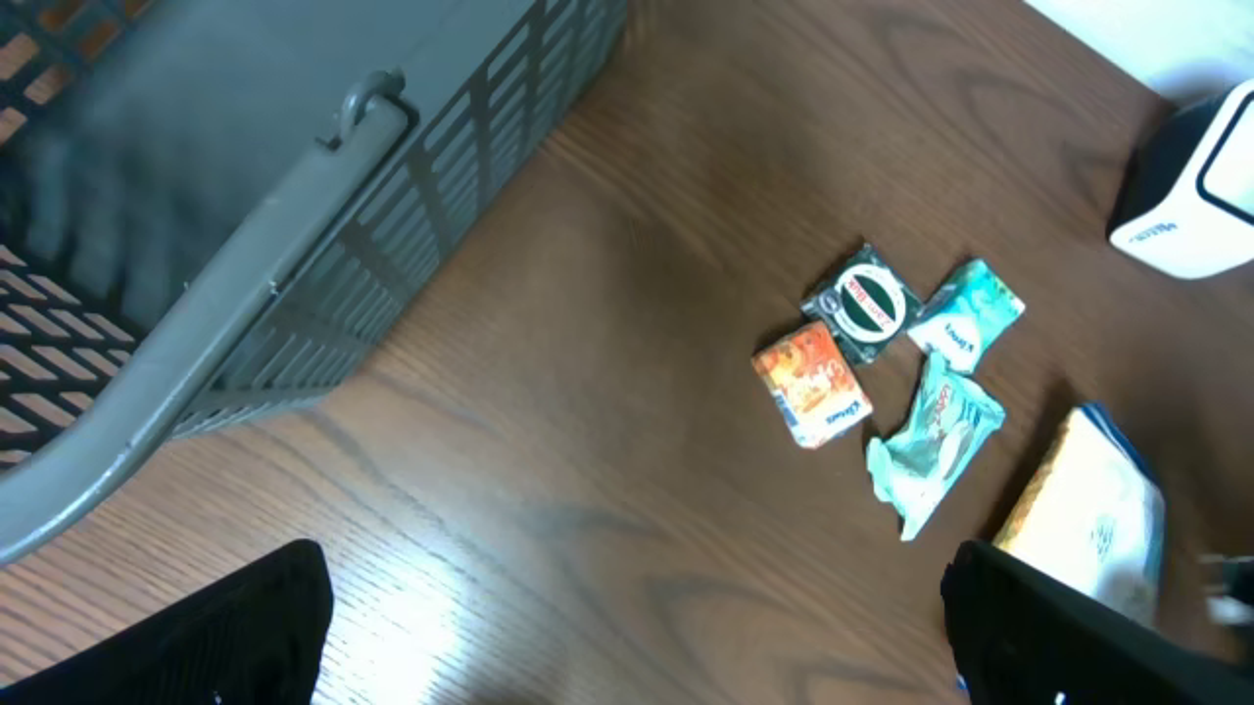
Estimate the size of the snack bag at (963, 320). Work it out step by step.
Real size: about 7.0 cm
Edges: (937, 352), (998, 280)
Size in the image = sqrt((998 - 937)^2 + (352 - 280)^2) = 94 px
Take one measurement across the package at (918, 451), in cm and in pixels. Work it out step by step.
Real size: about 10.7 cm
Edges: (881, 500), (971, 382)
Size in the image = sqrt((971 - 881)^2 + (500 - 382)^2) = 148 px
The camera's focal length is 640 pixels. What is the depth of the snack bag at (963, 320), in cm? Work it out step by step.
Depth = focal length * real size / size in the image = 640 * 7.0 / 94 = 47.7 cm
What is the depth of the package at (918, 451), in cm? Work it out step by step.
Depth = focal length * real size / size in the image = 640 * 10.7 / 148 = 46.3 cm
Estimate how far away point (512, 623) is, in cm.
41.2
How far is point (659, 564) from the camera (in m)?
0.431
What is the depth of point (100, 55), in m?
0.375
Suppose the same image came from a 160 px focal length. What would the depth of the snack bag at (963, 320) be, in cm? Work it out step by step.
Depth = focal length * real size / size in the image = 160 * 7.0 / 94 = 11.9 cm
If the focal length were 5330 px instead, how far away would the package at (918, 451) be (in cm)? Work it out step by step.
Depth = focal length * real size / size in the image = 5330 * 10.7 / 148 = 385.3 cm
